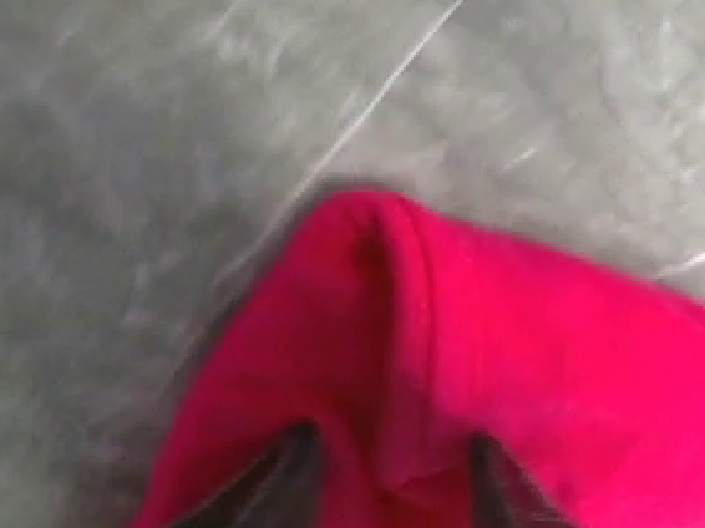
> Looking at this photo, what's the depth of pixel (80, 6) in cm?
11.2 cm
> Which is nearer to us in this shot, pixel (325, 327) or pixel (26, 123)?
pixel (26, 123)
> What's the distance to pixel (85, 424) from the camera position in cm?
13.5 cm
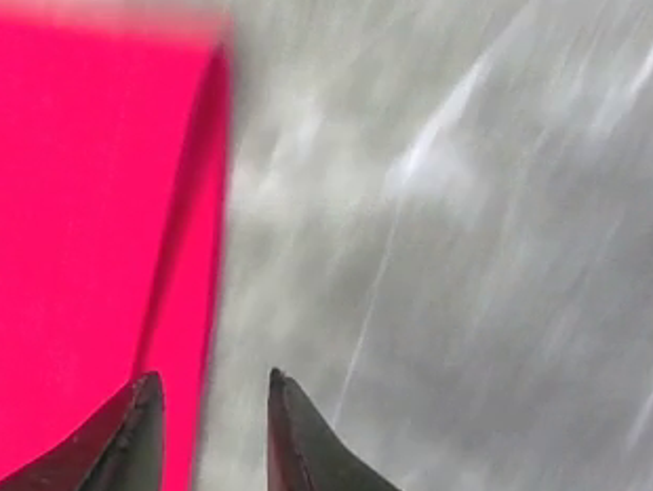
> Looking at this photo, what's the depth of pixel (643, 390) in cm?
20.9 cm
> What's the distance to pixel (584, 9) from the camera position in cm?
18.9 cm
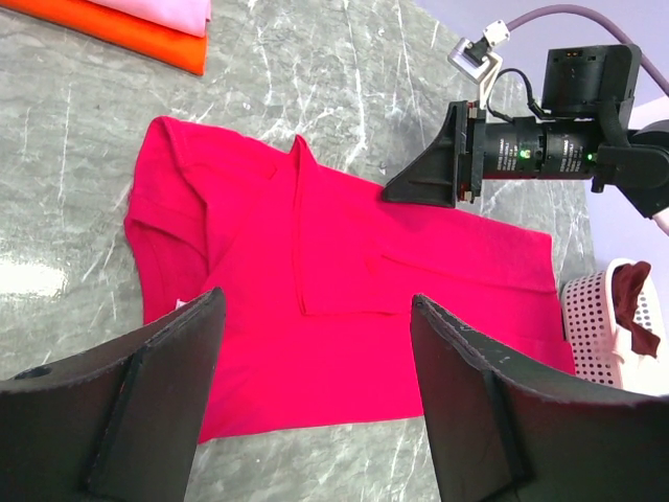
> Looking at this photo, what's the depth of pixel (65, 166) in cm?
28.4 cm
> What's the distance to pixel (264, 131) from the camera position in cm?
39.3 cm
